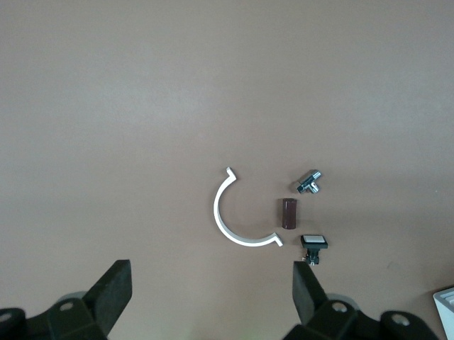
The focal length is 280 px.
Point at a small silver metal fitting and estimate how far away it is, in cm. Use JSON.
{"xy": [310, 181], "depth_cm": 56.4}
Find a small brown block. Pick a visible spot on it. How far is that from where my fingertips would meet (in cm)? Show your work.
Where the fingertips would meet: pixel (211, 276), depth ≈ 16.4 cm
Small brown block: pixel (288, 214), depth ≈ 56.9 cm
Ahead = object depth - fingertip depth = 56.9 - 16.4 = 40.5 cm
Right of the fingertips ≈ 13.3 cm
Down from the fingertips ≈ 2.3 cm
Straight-line distance = √(ahead² + right² + down²) = √(40.5² + 13.3² + 2.3²) = 42.7 cm
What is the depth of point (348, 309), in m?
0.10
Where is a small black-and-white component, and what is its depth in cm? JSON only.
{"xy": [313, 244], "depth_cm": 56.8}
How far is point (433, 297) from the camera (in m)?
0.58
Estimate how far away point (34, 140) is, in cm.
60.0
